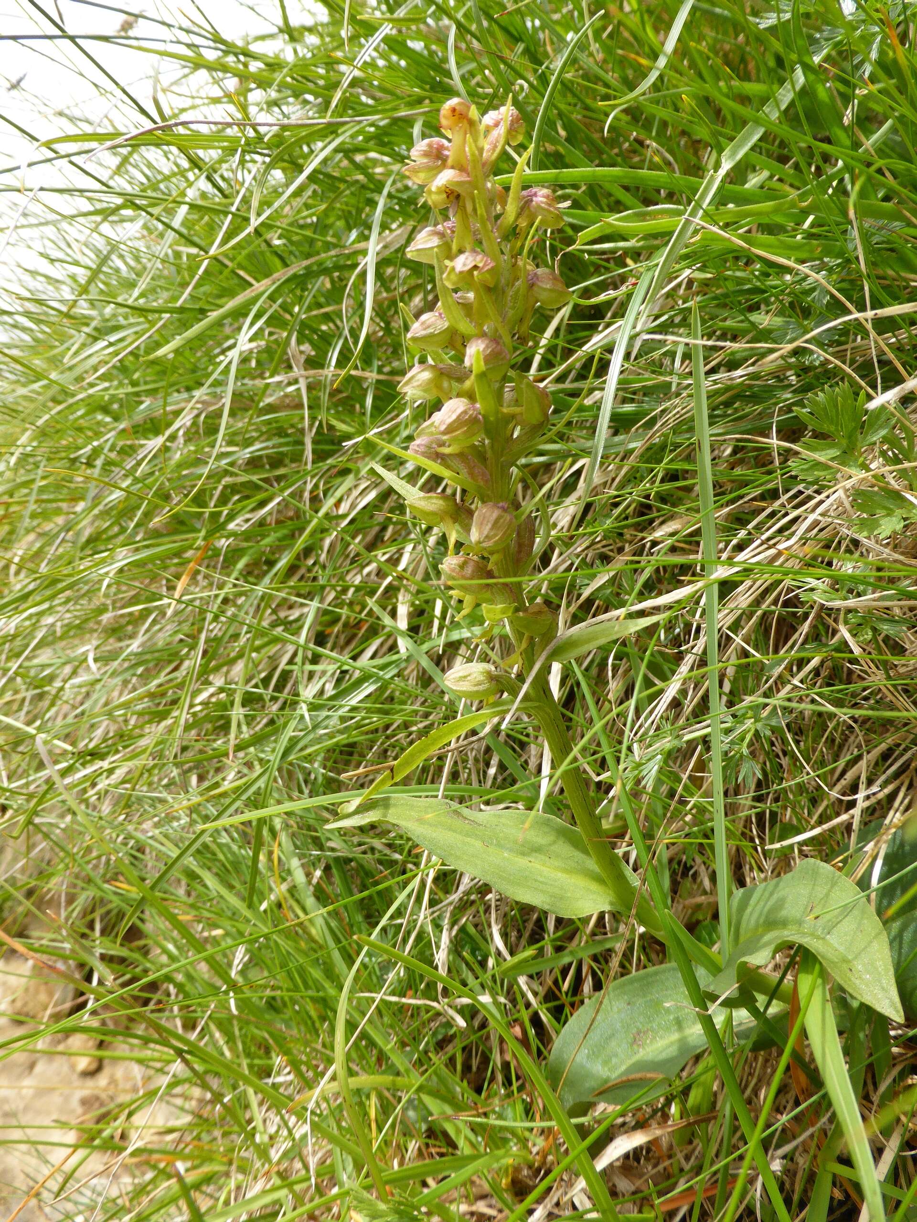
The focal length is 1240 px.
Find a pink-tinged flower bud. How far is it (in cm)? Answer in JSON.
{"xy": [476, 581], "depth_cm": 20.3}
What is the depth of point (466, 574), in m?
0.208
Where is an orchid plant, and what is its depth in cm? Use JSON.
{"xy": [494, 416], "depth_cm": 20.3}
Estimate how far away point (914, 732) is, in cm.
21.8
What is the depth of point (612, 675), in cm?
27.9
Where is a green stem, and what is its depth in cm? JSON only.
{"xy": [586, 805], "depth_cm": 21.4}
